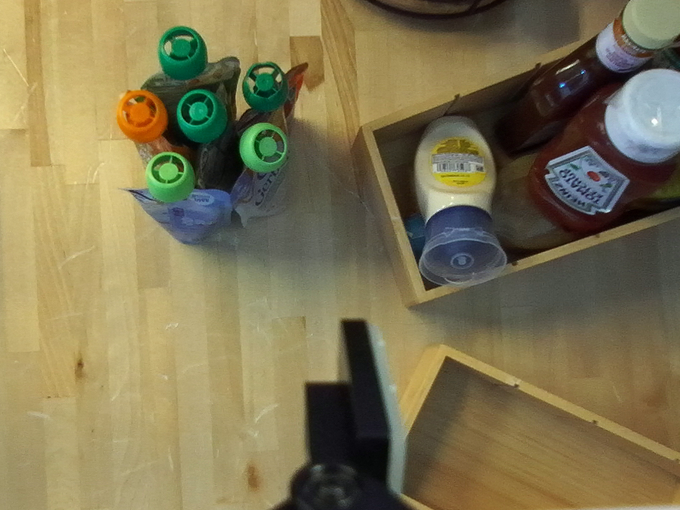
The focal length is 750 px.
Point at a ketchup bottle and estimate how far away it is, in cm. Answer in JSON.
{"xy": [606, 164], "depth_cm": 49.4}
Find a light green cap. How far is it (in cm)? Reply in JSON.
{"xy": [169, 172], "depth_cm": 48.9}
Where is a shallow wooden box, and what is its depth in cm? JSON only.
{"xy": [388, 137], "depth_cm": 60.7}
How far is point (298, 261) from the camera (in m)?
0.640
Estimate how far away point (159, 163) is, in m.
0.492
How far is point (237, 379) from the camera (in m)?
0.635
